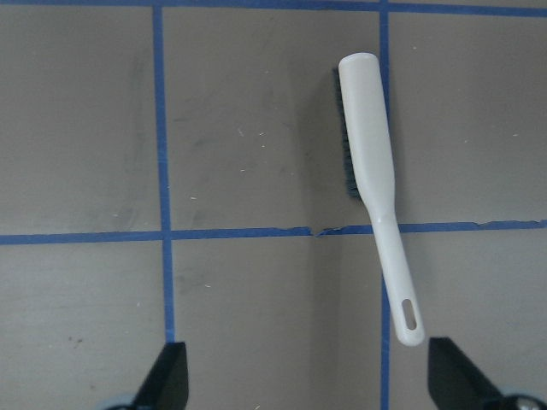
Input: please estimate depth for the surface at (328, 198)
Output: Approximately 16.8 in.
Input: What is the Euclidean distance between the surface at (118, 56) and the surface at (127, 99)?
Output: Approximately 1.7 in.
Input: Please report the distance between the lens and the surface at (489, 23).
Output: Approximately 16.9 in.
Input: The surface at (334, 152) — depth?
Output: Approximately 16.7 in.
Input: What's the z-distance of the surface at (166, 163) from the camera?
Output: Approximately 16.0 in.
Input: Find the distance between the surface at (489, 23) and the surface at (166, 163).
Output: Approximately 14.9 in.
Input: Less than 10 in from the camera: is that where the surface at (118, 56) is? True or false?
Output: False.
